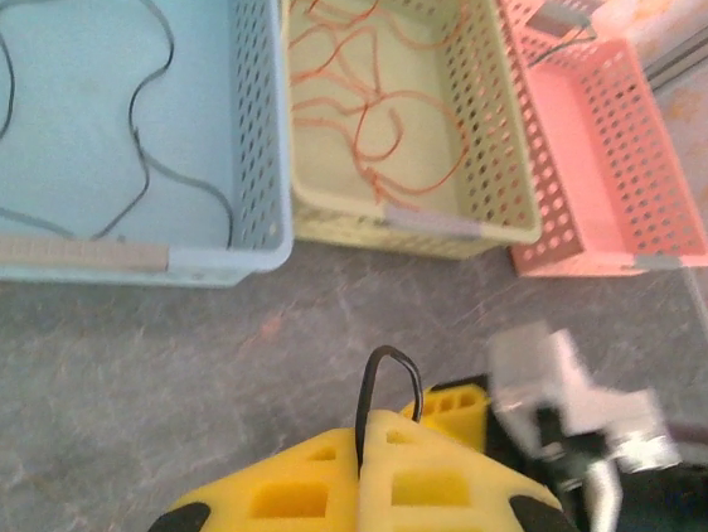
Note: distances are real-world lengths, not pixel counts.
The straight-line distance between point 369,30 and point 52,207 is 33 cm.
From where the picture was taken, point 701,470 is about 22 cm away.
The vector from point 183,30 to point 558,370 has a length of 36 cm.
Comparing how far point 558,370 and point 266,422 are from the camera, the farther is point 266,422.
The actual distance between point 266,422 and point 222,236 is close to 13 cm.
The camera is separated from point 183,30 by 38 cm.
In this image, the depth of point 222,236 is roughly 34 cm.
